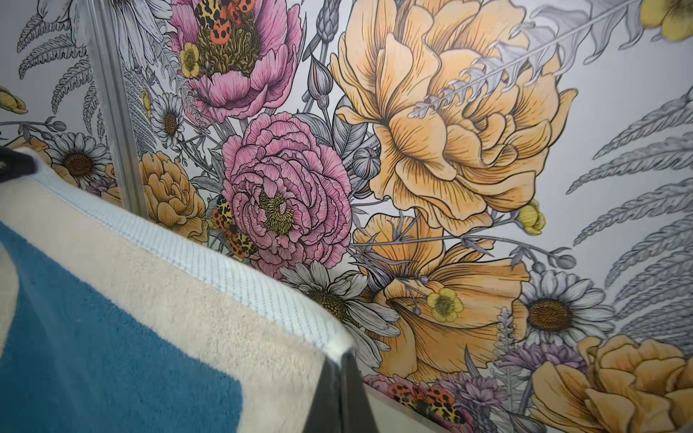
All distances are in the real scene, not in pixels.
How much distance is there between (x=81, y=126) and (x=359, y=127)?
0.679 m

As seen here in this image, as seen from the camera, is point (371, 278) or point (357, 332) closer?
point (371, 278)

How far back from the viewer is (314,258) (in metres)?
0.524

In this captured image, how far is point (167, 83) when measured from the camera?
55.2 cm

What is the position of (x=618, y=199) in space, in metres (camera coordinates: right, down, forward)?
(0.337, -0.034, 0.293)

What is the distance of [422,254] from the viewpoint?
419mm

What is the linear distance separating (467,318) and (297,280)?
13.84 inches

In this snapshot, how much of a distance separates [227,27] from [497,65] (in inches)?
18.09

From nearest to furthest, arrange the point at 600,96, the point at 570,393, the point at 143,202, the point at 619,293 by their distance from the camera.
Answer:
the point at 600,96
the point at 619,293
the point at 570,393
the point at 143,202

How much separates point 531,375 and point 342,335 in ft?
1.541

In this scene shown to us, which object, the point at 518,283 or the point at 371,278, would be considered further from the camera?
the point at 371,278

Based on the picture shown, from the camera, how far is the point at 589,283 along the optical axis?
33.0 cm

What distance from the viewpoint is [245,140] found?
50.9 centimetres

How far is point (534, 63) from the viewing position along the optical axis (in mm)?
292

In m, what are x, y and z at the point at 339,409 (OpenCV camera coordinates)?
(0.000, 0.047, 0.068)

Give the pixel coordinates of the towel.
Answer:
[150, 307]

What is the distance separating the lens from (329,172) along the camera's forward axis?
1.479ft

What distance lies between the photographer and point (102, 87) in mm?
583
